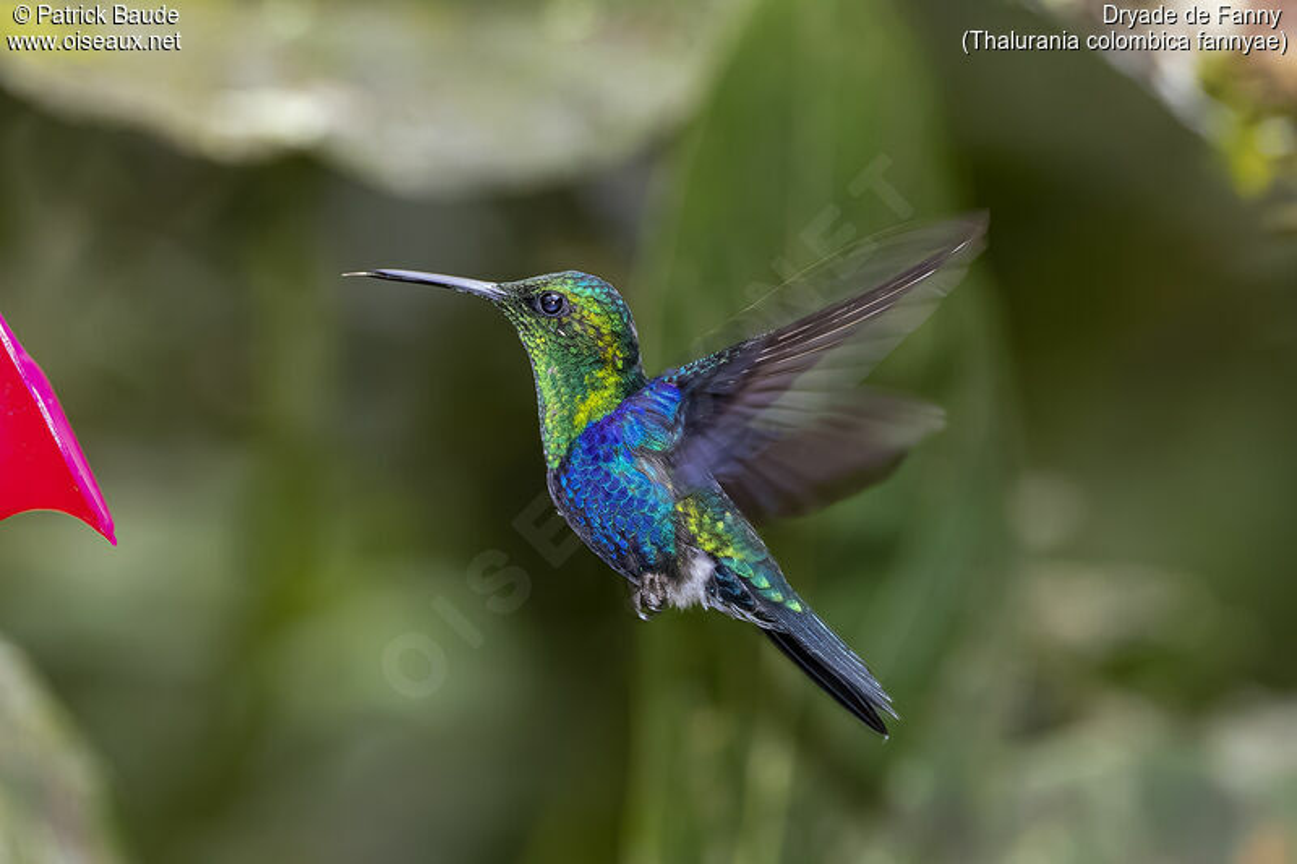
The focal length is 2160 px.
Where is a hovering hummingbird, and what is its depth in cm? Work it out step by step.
Location: (730, 430)
Edge pixels: (550, 469), (939, 410)
Size in pixels = √((939 - 550)² + (469 - 410)²) = 393 px
True size ≈ 4.9 cm
Distance from the camera = focal length · true size / size in pixels = 2160 · 4.9 / 393 = 26.9 cm
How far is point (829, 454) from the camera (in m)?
0.287
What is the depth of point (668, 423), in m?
0.272
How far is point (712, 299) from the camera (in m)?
0.343
